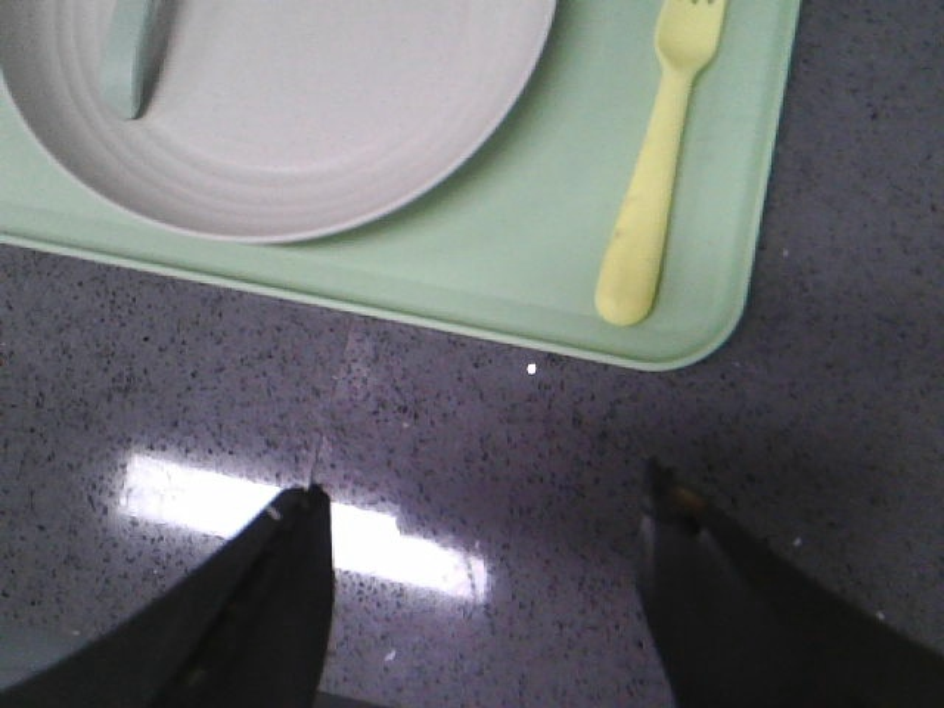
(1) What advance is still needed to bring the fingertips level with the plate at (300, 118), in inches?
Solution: 8.5 inches
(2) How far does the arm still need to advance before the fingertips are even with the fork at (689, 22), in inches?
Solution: 8.7 inches
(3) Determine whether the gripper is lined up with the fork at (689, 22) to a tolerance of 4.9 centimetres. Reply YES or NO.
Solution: NO
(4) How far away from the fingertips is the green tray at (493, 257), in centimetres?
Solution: 18.5 centimetres
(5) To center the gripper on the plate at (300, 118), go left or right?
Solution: left
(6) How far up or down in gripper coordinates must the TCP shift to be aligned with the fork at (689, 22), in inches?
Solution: 3.4 inches up
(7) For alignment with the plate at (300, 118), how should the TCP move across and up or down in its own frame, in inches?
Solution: 2.9 inches to the left, 1.9 inches up
